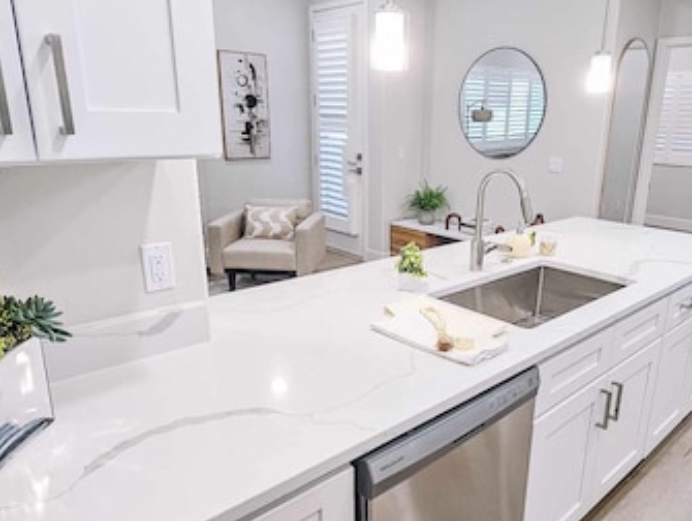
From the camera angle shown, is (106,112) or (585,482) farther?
(585,482)

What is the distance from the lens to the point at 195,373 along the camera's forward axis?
51.7 inches

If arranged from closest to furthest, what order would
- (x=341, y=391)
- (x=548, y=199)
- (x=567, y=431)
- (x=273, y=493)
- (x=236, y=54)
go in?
1. (x=273, y=493)
2. (x=341, y=391)
3. (x=567, y=431)
4. (x=548, y=199)
5. (x=236, y=54)

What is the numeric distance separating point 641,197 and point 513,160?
1098 mm

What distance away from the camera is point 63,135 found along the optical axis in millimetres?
943

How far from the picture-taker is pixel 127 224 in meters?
1.35

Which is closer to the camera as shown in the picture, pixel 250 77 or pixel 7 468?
pixel 7 468

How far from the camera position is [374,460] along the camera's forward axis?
3.45ft

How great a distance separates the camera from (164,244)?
141 centimetres

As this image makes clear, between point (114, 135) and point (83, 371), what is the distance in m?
0.60

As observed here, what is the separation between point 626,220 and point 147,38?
4.16m

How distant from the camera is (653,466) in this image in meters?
2.27

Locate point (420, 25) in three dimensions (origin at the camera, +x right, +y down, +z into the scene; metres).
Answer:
(0.69, -2.04, 4.77)

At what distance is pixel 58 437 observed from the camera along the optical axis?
3.52 ft

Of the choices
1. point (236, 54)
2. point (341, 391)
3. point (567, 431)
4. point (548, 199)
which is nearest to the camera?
point (341, 391)

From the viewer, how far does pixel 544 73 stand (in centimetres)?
400

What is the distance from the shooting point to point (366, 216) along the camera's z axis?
5.27m

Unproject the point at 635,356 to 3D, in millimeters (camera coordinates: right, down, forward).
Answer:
(1059, 351, 1844)

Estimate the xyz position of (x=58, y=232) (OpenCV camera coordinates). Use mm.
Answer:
(-614, -57, 1263)

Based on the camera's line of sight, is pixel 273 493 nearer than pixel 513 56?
Yes

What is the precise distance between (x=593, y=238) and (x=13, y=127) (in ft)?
8.27

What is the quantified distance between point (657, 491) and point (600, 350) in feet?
3.23

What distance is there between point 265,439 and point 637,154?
13.6 ft
